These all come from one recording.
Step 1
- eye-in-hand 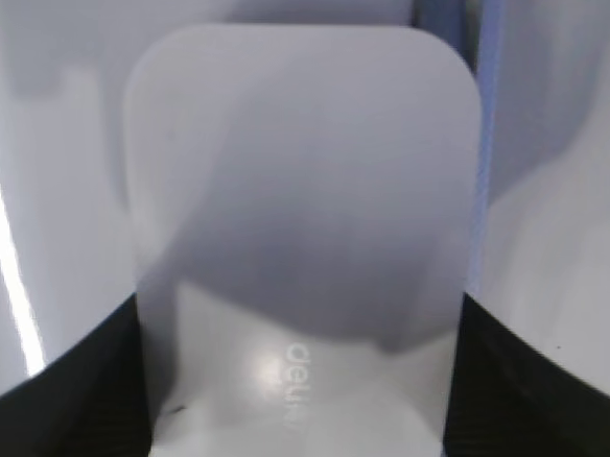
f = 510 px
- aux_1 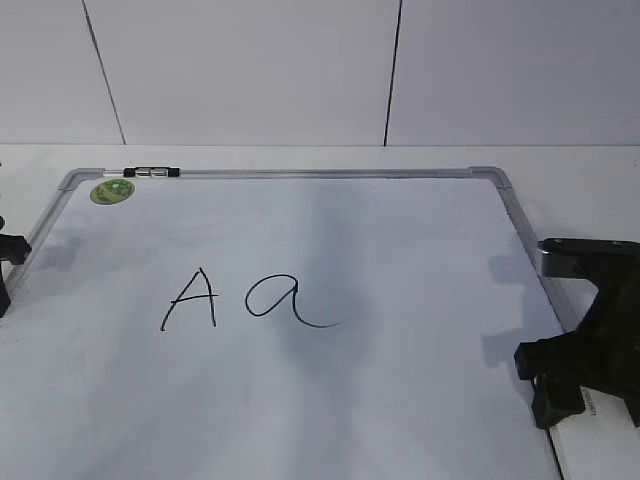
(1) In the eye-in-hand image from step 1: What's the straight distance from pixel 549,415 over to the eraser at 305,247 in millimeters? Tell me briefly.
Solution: Roughly 46 mm.
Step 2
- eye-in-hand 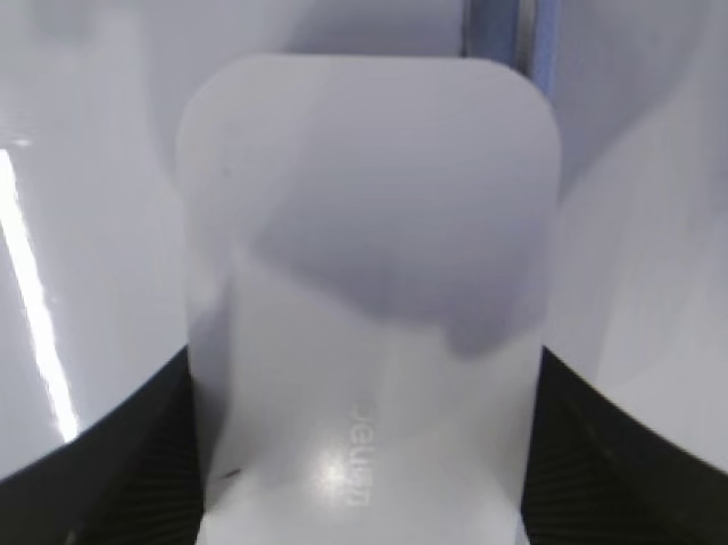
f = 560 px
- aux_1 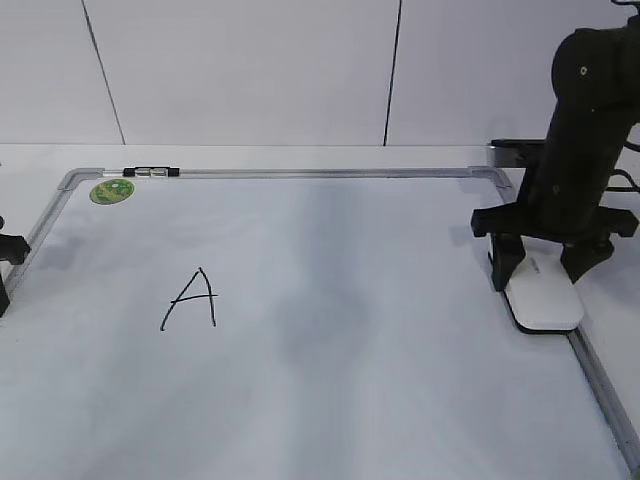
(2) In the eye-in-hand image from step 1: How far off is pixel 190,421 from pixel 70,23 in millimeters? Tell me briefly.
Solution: About 86 mm apart.
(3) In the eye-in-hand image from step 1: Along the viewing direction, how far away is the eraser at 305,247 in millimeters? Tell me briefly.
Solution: I'd say 94 mm.
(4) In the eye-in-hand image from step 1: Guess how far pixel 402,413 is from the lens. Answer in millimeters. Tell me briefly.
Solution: Roughly 107 mm from the viewpoint.
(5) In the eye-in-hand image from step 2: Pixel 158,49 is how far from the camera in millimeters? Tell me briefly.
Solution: 108 mm, roughly.
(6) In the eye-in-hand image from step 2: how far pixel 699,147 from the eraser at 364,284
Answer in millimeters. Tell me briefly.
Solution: It's about 88 mm.
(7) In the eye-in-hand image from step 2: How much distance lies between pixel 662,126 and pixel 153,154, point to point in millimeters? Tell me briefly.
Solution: It's about 111 mm.
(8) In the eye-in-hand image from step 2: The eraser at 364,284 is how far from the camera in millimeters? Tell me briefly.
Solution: Roughly 94 mm.
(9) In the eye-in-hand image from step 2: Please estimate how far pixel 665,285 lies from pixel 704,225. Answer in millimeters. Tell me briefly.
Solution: Somewhere around 17 mm.
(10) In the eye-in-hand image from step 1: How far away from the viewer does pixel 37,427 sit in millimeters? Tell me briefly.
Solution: It's 68 mm away.
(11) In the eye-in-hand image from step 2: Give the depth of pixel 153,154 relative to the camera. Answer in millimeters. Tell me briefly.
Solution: Around 116 mm.
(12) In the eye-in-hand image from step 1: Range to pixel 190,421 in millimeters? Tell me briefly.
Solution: The depth is 107 mm.
